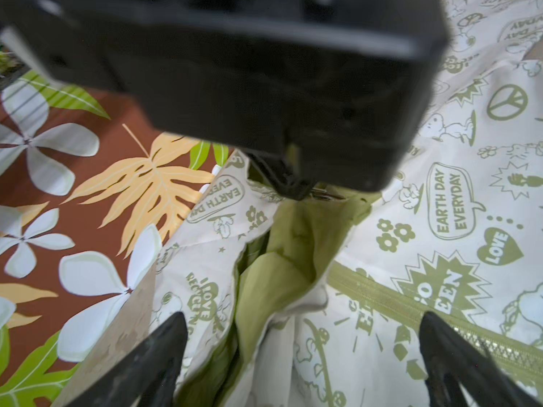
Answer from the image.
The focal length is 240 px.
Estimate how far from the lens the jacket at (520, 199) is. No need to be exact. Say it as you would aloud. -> one hundred ninety-three millimetres
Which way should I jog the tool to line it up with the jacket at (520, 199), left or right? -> right
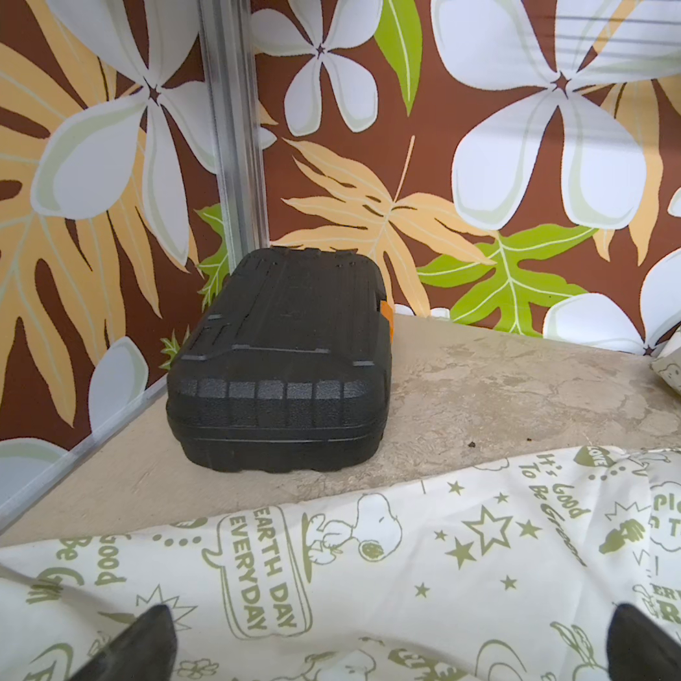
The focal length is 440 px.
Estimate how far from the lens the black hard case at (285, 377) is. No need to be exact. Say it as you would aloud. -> two hundred fifty-nine millimetres
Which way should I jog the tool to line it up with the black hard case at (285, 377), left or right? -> left
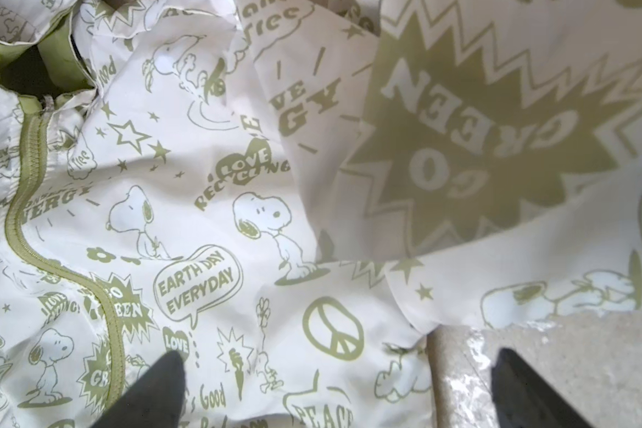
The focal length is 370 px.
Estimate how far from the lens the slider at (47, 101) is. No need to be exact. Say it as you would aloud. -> two hundred fifty-five millimetres
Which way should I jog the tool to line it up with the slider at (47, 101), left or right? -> left
